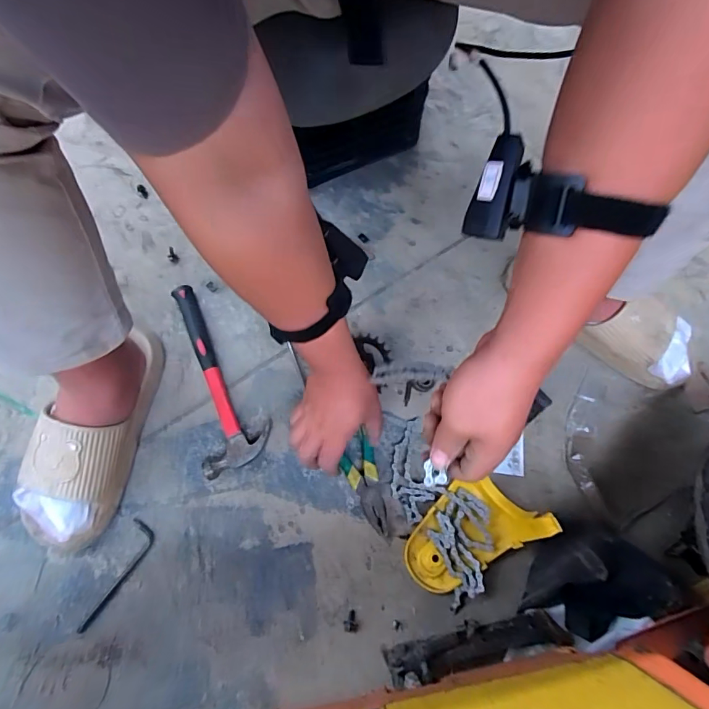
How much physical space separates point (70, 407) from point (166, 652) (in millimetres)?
300

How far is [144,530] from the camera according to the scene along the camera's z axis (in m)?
0.54

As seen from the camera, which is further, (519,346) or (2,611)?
(2,611)

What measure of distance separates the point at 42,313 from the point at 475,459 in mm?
373

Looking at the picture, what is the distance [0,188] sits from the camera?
0.26m

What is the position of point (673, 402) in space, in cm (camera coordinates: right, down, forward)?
(45.7, 6.9, 62.5)

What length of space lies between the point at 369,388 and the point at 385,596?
25.1cm

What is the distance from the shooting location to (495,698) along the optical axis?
300mm

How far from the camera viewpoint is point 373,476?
560 millimetres

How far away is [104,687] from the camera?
19.03 inches

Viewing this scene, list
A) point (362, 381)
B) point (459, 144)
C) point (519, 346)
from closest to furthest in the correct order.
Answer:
point (519, 346) < point (362, 381) < point (459, 144)

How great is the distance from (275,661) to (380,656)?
0.390 feet

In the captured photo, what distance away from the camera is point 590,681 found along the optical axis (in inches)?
11.94

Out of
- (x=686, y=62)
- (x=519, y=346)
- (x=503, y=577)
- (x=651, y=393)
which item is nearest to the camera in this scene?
(x=686, y=62)

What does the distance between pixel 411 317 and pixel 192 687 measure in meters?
0.53

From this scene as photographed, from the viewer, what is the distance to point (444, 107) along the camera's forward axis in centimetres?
80.2

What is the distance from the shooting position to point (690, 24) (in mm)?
206

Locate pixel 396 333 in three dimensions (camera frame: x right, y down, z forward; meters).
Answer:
(0.062, -0.032, 0.651)

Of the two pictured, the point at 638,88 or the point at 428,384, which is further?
the point at 428,384

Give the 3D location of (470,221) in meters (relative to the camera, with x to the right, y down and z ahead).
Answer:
(0.086, -0.098, 0.323)

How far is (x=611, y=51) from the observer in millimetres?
230

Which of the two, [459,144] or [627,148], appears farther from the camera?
[459,144]

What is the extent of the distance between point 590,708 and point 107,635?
1.617 feet
